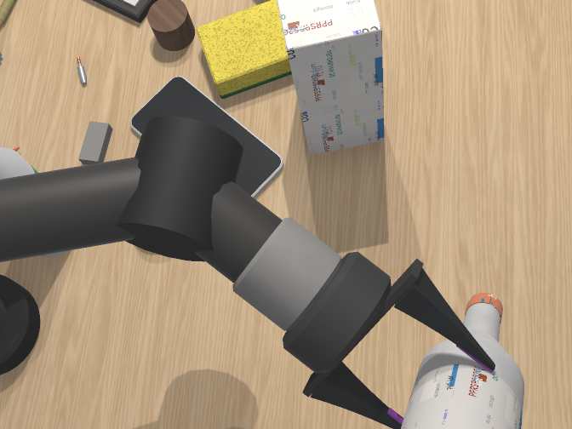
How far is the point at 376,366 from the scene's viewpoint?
2.441 feet

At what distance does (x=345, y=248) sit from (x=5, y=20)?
18.64 inches

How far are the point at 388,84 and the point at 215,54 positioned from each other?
18.0 centimetres

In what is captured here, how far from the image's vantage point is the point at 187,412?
75.0 centimetres

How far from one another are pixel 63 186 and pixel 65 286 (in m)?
0.287

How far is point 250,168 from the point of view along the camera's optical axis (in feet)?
2.688

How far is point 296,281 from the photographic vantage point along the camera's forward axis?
0.541 m

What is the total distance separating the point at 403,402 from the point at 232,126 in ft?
1.051

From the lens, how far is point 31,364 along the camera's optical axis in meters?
0.784

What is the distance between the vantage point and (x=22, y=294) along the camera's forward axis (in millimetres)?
776

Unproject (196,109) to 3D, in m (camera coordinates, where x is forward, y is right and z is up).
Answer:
(0.851, -0.093, 0.109)

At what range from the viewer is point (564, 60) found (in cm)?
82.9

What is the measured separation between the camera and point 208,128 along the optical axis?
21.82 inches

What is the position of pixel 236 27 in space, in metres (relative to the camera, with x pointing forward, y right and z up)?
(0.849, -0.052, 0.193)

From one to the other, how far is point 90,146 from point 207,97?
0.131m

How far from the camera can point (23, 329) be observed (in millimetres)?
762

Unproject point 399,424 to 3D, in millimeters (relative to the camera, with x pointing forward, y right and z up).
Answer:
(588, 81, -150)
